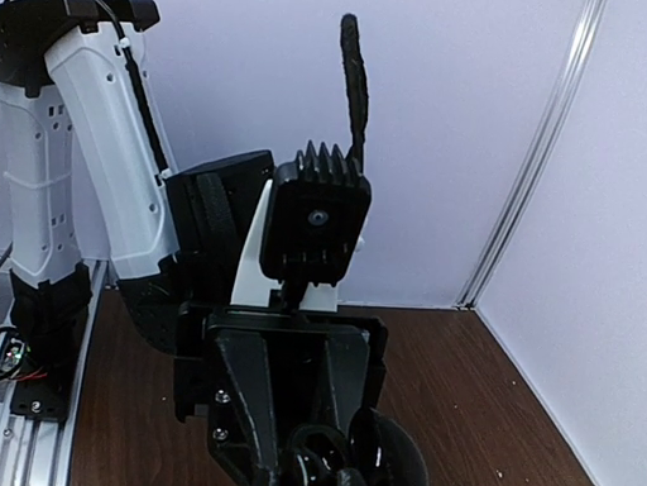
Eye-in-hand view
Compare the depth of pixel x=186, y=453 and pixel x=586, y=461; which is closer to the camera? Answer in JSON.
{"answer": "pixel x=186, y=453"}
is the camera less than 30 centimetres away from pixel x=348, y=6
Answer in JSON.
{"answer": false}
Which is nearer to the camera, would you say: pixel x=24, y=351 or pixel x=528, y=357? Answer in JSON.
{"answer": "pixel x=24, y=351"}
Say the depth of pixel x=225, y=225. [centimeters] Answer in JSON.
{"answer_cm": 24.2}
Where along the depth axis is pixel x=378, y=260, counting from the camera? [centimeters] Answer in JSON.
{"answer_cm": 79.7}
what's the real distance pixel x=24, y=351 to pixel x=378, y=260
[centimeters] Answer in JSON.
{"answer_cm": 60.8}
